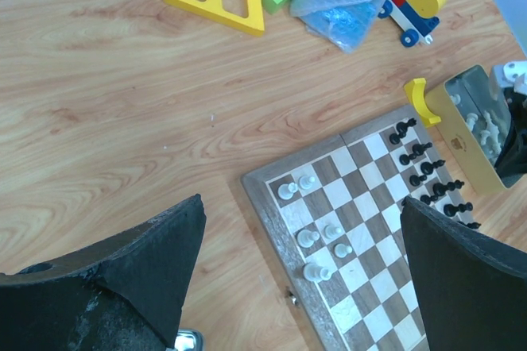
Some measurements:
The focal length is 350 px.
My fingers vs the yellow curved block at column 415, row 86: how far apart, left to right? 17.1 centimeters to the right
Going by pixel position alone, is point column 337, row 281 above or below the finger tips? below
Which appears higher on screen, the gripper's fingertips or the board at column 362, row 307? the gripper's fingertips
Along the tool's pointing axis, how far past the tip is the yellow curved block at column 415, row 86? 34.9 centimeters
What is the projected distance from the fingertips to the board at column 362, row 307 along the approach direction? 3.7 centimeters
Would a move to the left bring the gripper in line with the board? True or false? false
